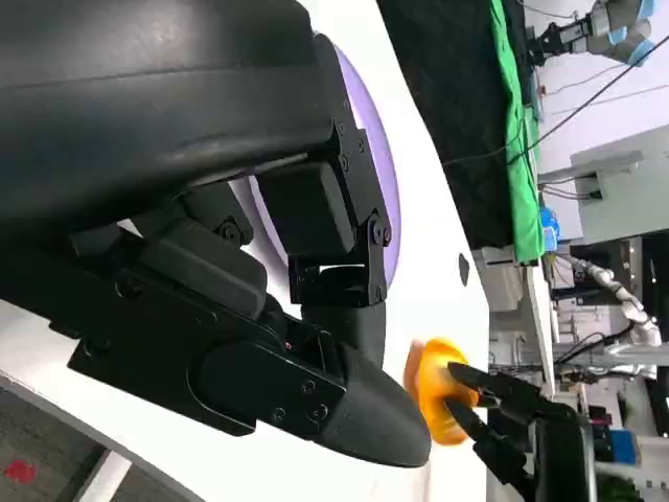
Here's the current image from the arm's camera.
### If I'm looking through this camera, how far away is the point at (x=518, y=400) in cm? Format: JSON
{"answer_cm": 31.6}

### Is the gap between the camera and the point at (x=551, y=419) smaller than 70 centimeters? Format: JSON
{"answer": true}

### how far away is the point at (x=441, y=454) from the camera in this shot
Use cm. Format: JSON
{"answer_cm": 45.3}

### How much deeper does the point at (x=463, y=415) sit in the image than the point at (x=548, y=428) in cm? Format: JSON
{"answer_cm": 8.3}

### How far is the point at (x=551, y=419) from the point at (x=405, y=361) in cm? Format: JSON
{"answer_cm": 14.0}

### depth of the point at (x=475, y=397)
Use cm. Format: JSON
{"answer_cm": 37.5}

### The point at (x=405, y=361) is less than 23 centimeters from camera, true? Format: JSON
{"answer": false}

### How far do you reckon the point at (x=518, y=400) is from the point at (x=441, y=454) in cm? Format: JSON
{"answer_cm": 17.7}

